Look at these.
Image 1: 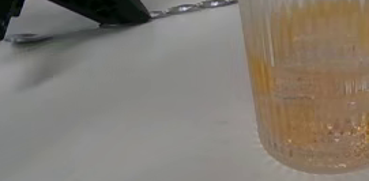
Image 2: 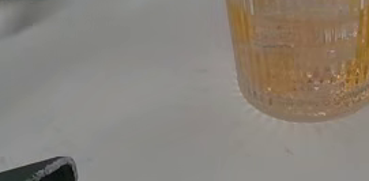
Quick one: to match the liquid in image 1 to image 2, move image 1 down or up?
up
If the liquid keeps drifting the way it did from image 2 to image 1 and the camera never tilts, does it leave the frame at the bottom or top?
bottom
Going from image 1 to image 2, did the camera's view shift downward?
yes
